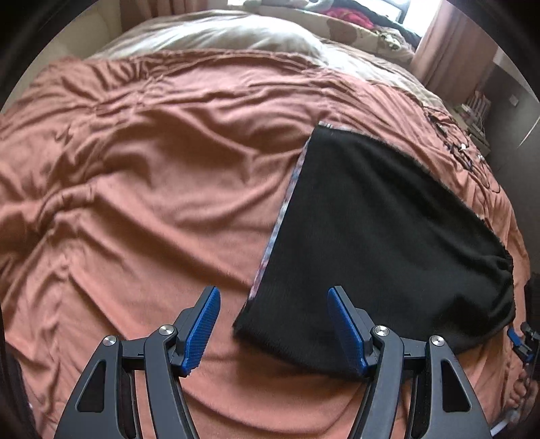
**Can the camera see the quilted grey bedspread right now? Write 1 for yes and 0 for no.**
0

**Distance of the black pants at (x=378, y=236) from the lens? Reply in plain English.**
The black pants at (x=378, y=236) sits 21.4 cm from the camera.

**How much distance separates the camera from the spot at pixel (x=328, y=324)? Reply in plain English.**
The spot at pixel (x=328, y=324) has a depth from the camera of 16.6 cm.

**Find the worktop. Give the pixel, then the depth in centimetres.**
I don't see any worktop in this image.

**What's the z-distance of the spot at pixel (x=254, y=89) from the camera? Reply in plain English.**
From the lens, the spot at pixel (x=254, y=89) is about 31.0 cm away.

